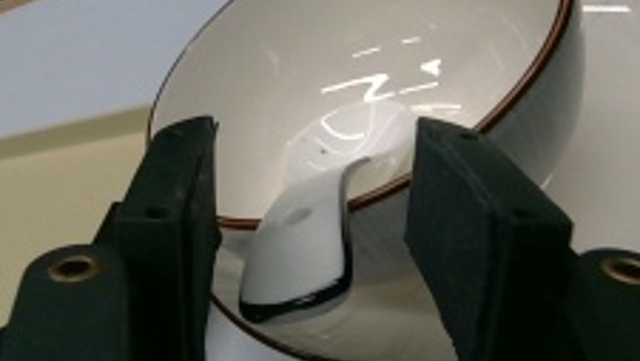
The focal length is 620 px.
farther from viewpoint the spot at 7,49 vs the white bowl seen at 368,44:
spot at 7,49
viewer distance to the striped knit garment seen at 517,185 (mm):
can't see any striped knit garment
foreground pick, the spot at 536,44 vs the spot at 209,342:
spot at 536,44
